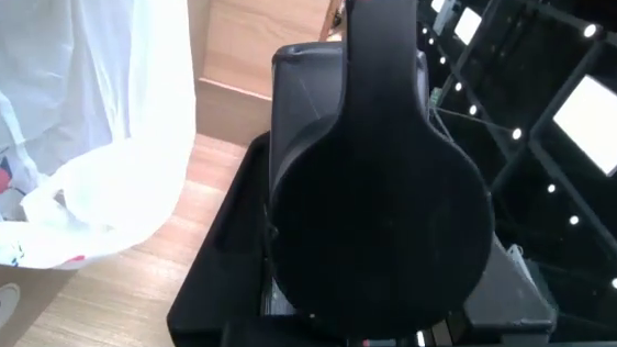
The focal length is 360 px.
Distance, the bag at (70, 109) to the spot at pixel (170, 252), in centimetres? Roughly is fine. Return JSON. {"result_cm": 29}
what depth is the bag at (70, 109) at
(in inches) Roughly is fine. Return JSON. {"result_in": 14}
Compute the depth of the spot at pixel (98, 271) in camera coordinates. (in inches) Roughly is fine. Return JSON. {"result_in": 21}
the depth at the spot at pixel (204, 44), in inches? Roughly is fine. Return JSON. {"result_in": 30}
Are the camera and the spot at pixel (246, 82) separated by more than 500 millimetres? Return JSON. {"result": true}
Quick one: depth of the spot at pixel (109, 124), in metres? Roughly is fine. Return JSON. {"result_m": 0.38}
